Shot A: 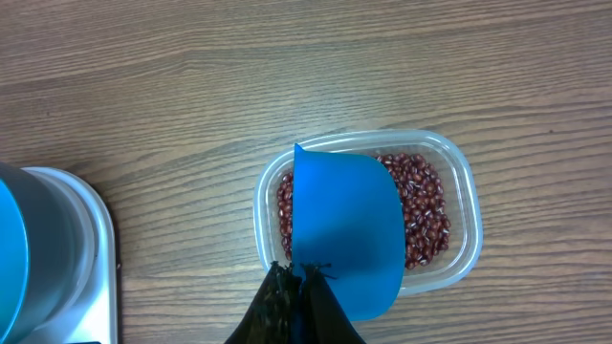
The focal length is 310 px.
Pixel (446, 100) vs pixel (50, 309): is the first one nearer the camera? no
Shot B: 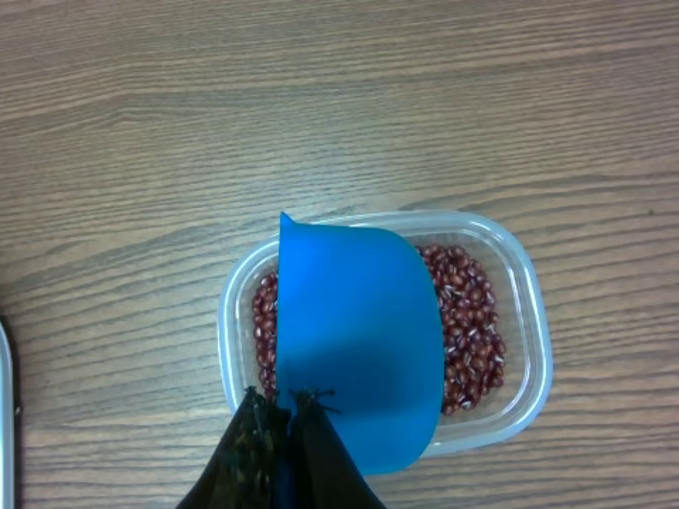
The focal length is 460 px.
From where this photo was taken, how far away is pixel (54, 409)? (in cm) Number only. 27.9
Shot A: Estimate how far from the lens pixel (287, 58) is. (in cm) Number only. 31.1
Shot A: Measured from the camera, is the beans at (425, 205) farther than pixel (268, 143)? no
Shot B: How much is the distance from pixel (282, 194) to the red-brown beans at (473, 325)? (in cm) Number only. 14.5
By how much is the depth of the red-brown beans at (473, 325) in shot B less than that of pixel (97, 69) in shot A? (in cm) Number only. 6.5
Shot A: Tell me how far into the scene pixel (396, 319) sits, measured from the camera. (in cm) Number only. 28.0
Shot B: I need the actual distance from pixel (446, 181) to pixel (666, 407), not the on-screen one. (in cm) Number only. 19.5
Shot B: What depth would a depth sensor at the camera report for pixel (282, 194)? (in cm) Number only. 30.6
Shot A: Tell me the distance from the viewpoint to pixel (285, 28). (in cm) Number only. 31.4
